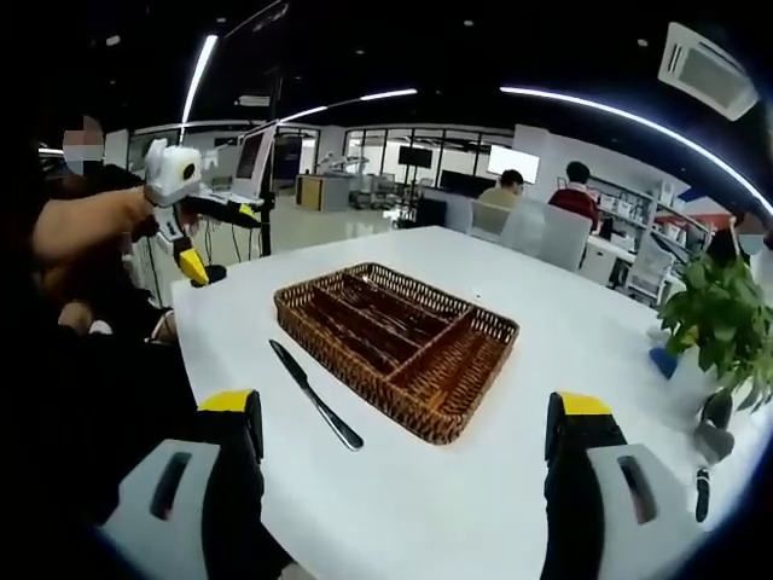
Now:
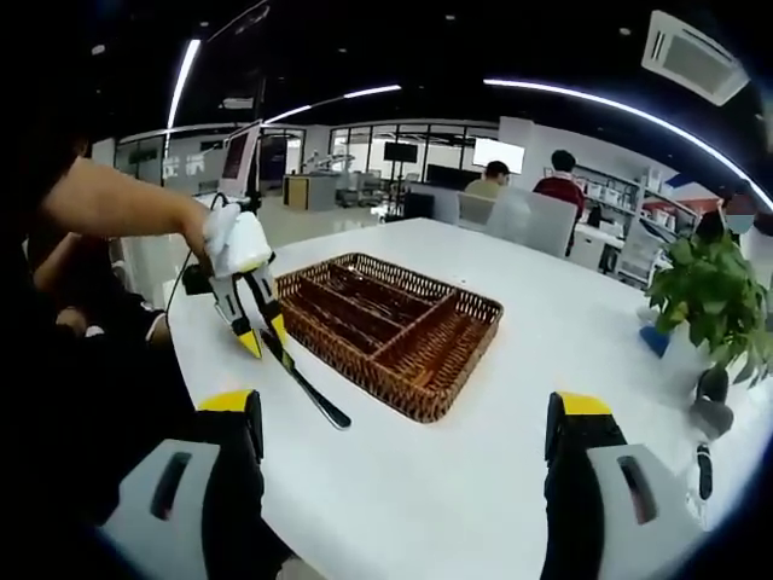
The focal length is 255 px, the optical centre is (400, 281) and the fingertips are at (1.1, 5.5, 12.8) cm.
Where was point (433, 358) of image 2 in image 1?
[447, 377]
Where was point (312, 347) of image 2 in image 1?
[325, 362]
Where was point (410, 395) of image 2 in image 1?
[425, 418]
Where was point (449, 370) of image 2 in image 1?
[464, 391]
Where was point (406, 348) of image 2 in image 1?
[421, 367]
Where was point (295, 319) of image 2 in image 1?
[308, 332]
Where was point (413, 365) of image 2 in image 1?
[427, 384]
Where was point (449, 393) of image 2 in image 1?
[465, 417]
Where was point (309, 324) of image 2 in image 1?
[323, 339]
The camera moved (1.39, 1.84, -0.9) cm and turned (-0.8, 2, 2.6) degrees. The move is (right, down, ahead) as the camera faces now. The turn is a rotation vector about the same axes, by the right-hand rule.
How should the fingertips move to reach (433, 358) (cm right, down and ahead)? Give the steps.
Match in image 1: (447, 377)
Lens distortion: too large to triangulate
Depth ≈ 34.8 cm
Right of the camera ≈ 4.6 cm
Down from the camera ≈ 10.8 cm
From the fingertips = (right, down, depth) − fingertips = (4.6, 10.8, 34.8) − (1.1, 5.5, 12.8) = (3.5, 5.3, 22.0) cm
Between the fingers? no
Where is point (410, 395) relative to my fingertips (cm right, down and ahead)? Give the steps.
Match in image 1: (425, 418)
Lens distortion: too large to triangulate
Depth ≈ 24.9 cm
Right of the camera ≈ 1.0 cm
Down from the camera ≈ 12.0 cm
From the fingertips = (right, down, depth) − fingertips = (1.0, 12.0, 24.9) − (1.1, 5.5, 12.8) = (-0.1, 6.5, 12.1) cm
Between the fingers? no
